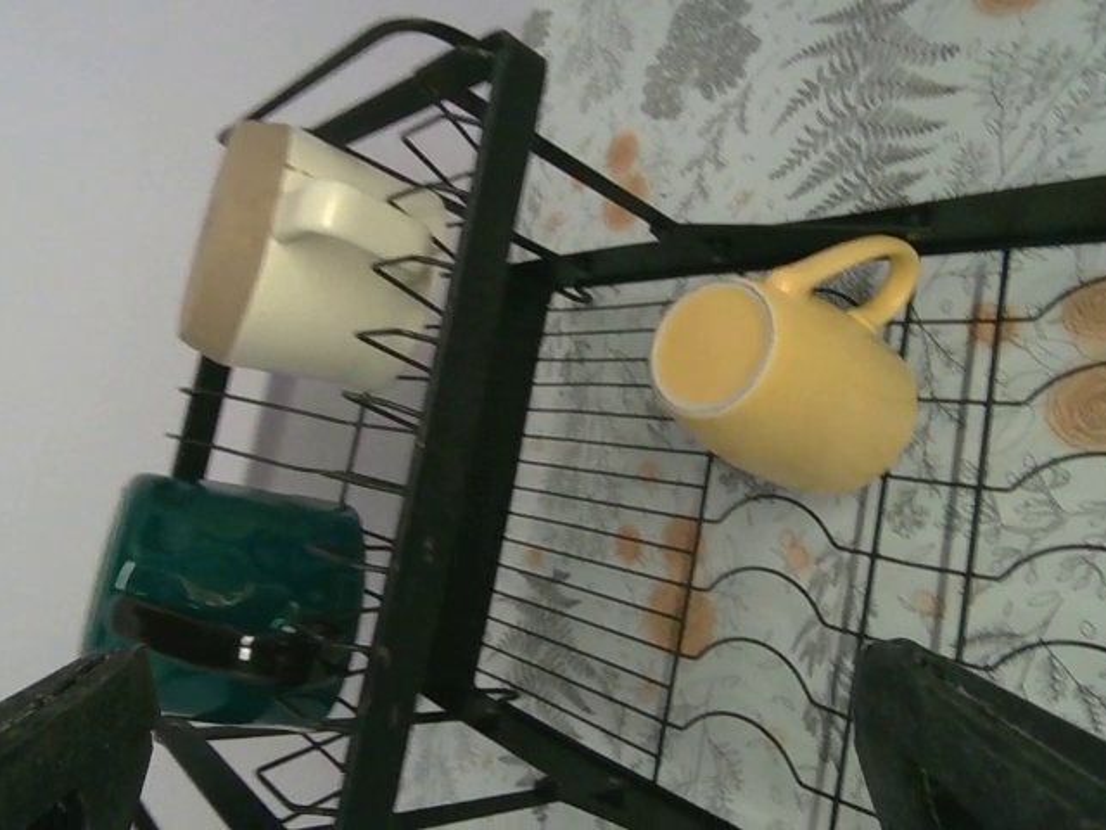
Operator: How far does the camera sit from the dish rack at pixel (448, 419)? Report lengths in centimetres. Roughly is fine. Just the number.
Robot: 22
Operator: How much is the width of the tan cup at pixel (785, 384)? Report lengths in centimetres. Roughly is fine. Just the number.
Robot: 11
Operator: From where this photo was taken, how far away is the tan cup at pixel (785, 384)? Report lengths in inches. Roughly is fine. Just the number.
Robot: 11
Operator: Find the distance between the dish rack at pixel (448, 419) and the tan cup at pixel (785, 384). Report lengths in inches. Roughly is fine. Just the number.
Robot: 5
